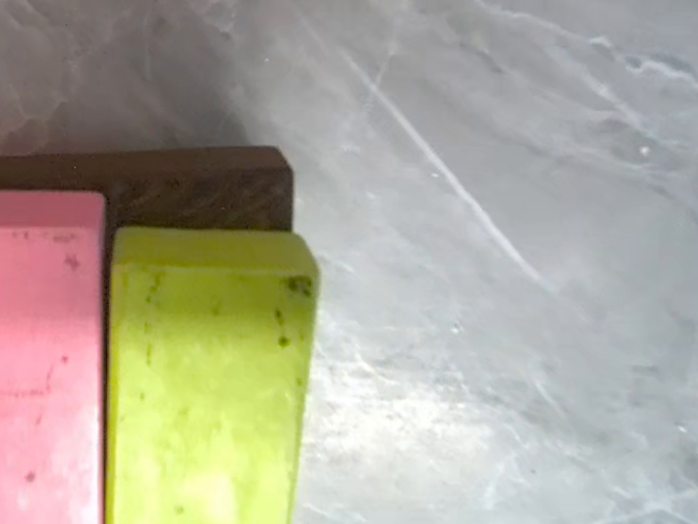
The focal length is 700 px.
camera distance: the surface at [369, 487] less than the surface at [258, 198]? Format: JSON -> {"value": false}
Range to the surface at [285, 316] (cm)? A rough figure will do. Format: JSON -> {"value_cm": 11}
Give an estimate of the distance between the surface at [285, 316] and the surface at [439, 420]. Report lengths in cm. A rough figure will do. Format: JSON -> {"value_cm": 8}
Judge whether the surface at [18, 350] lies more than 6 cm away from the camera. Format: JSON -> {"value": true}
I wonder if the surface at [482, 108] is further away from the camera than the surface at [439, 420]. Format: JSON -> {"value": false}
